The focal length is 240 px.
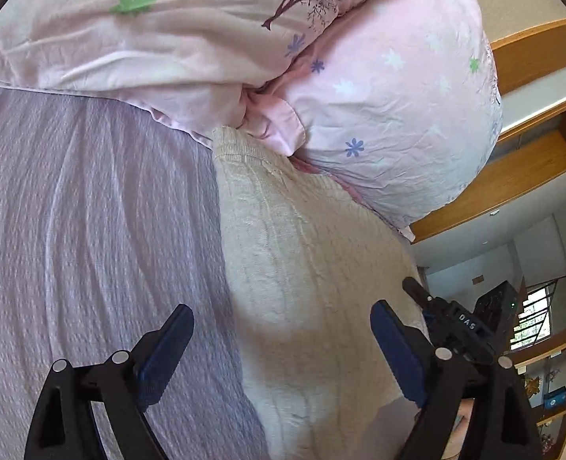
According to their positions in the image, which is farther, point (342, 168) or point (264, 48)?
point (342, 168)

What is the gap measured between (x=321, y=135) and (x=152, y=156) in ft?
0.509

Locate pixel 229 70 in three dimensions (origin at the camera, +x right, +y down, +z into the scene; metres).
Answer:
(-0.035, -0.107, 0.135)

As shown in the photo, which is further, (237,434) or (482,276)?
(482,276)

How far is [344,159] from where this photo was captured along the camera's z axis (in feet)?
0.821

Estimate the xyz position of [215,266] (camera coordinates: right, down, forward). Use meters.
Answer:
(-0.040, 0.022, 0.141)

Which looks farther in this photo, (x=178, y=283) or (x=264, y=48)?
(x=264, y=48)

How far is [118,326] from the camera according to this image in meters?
0.088

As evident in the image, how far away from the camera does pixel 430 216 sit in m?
1.472

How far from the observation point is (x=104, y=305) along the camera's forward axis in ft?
0.284

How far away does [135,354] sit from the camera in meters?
0.065

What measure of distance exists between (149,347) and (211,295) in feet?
0.203

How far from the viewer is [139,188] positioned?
0.120m

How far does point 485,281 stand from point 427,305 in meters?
4.197

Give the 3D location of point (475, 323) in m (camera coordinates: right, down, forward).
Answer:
(0.188, 0.088, 0.169)

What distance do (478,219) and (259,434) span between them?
1.823 meters

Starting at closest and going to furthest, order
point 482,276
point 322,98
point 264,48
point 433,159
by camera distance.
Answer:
1. point 264,48
2. point 322,98
3. point 433,159
4. point 482,276

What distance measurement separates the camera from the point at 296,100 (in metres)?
0.198

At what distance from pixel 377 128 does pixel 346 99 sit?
47 mm

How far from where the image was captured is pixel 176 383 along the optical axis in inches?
3.77

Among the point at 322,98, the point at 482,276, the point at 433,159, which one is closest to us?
the point at 322,98

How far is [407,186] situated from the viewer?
30.5cm

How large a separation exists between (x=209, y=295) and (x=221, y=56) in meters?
0.150
